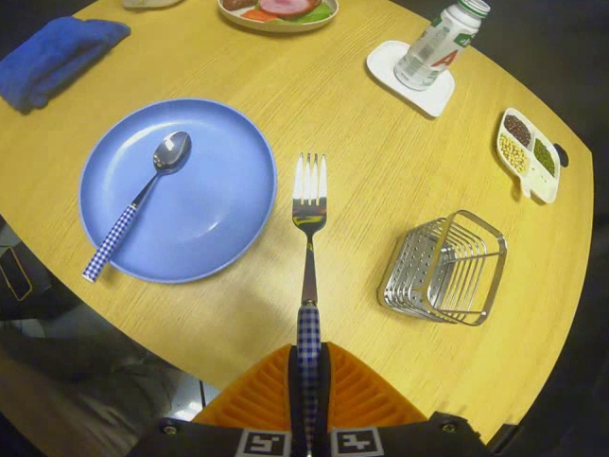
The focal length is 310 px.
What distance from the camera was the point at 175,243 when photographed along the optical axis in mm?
291

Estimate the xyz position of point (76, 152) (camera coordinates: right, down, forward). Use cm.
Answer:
(-28.0, -10.5, 29.4)

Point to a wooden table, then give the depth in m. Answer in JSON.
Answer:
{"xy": [362, 157], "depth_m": 0.359}

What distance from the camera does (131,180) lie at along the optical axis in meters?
0.294

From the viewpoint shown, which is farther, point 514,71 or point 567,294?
point 514,71

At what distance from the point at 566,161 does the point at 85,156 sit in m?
0.804

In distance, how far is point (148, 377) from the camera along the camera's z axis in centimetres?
50.2

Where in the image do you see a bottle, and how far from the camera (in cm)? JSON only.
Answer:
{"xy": [440, 43], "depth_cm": 29.9}

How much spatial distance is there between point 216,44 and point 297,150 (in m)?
0.242

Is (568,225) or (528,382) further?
(568,225)

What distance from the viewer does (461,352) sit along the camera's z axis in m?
0.317

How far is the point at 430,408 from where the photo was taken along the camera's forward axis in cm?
29.4

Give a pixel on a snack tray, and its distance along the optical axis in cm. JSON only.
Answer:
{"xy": [529, 154], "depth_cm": 40.7}

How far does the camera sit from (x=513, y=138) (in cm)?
40.8

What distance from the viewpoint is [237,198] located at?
0.311 m

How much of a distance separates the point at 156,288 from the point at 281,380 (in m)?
0.229

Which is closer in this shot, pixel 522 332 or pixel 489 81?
pixel 522 332

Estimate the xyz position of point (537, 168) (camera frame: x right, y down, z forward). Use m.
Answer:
(0.390, -0.114, 0.404)

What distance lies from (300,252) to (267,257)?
0.035m

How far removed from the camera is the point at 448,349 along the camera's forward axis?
31.6 cm
